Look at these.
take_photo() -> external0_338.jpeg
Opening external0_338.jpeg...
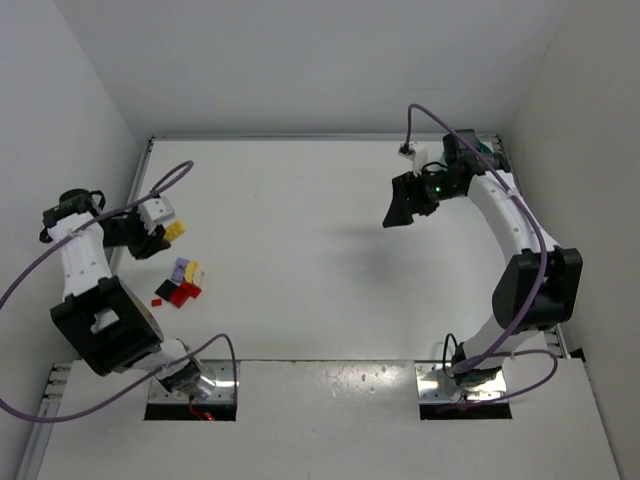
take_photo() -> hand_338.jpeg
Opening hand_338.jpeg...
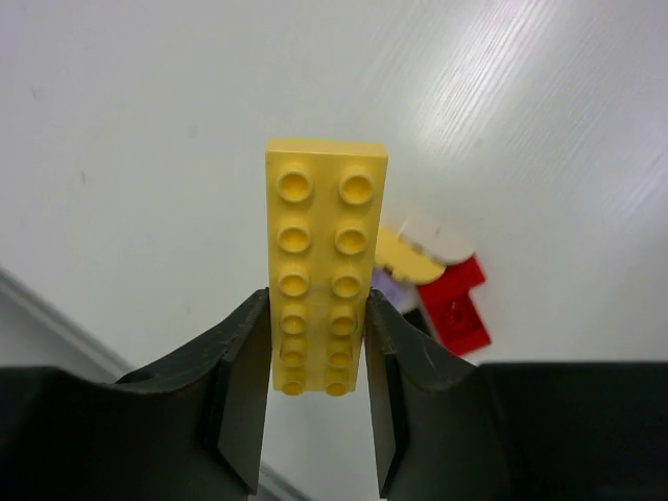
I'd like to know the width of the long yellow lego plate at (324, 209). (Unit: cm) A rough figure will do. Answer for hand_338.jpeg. 3
